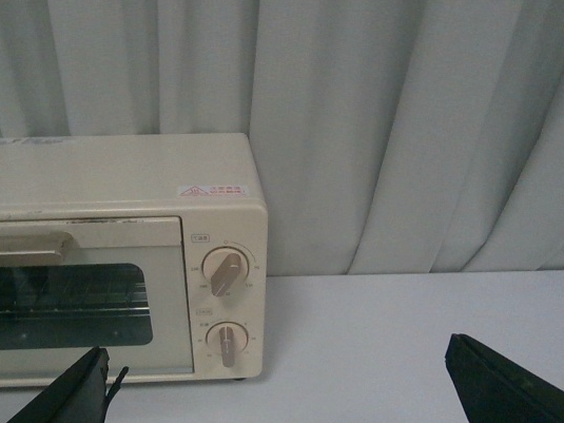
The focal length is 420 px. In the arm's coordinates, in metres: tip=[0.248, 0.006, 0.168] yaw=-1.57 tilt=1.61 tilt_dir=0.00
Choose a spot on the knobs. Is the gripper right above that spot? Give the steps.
Knobs: pixel (227, 273)
Going straight down, the gripper lands: below the image
Offset right in the image ≈ -0.010 m
Offset up in the image ≈ 0.201 m
Image right, in the arm's axes = (cos(yaw), sin(yaw)) = (cos(-1.57), sin(-1.57)) = (0.001, -1.000)
Image up, in the arm's axes = (-sin(yaw), cos(yaw)) = (1.000, 0.001)
Move = offset right · image right + offset up · image up = -0.010 · (0.001, -1.000) + 0.201 · (1.000, 0.001) = (0.201, 0.010) m
Target = tip + move = (0.248, 0.006) + (0.201, 0.010) = (0.449, 0.016) m
Distance to move = √(0.201² + 0.010²) = 0.201 m
Lined up (within 0.02 m)? 0.201 ≥ 0.02, so no
